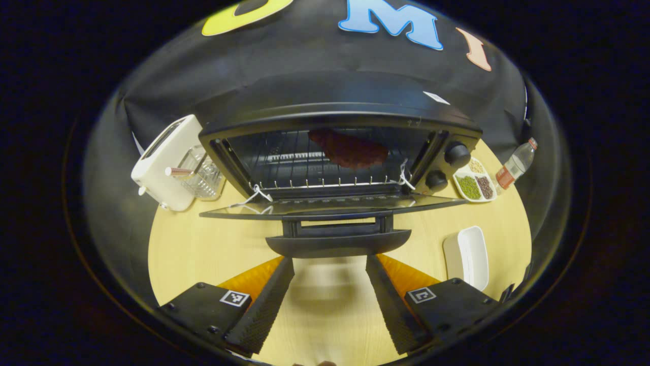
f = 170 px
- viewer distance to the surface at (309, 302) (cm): 16.7
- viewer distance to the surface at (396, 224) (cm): 22.8
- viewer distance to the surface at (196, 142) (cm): 29.2
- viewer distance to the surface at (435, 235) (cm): 21.0
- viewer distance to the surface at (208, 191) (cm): 28.9
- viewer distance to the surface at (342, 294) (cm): 17.2
